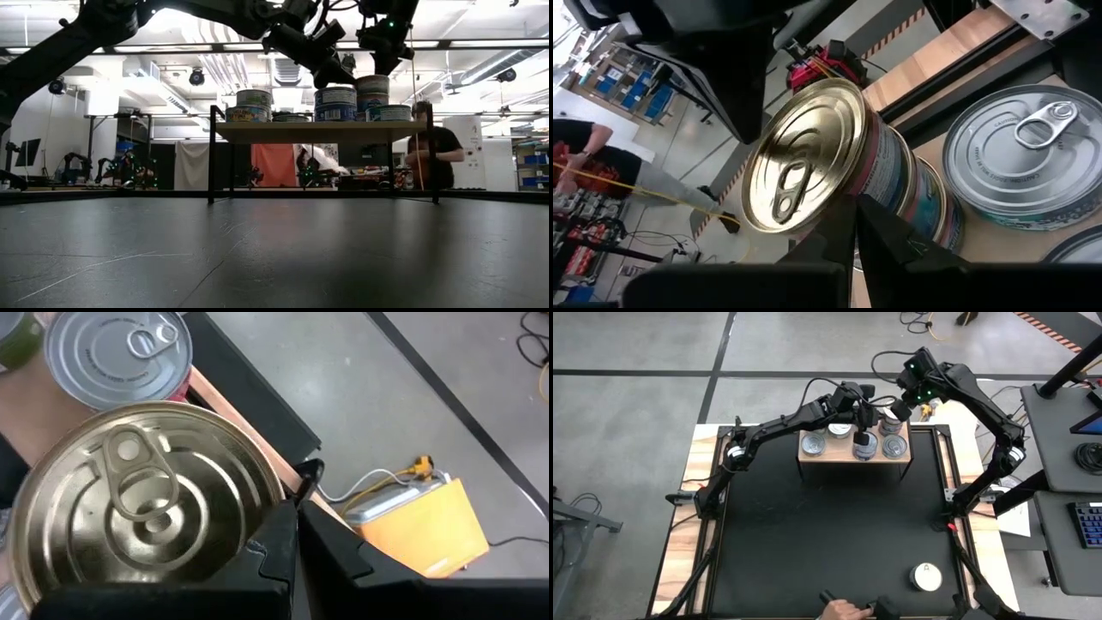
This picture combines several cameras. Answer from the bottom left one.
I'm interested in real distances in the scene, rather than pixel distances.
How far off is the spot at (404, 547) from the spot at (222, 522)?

97.7 cm.

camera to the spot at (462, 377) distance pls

136.3 cm.

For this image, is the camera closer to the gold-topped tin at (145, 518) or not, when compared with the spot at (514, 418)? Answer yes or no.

Yes.

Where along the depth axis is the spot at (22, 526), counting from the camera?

9.7 cm.

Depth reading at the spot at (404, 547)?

97.8 cm.

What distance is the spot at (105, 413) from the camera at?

11.2 cm.

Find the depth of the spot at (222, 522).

12.2 cm.

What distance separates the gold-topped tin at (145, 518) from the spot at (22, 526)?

3.5 cm.

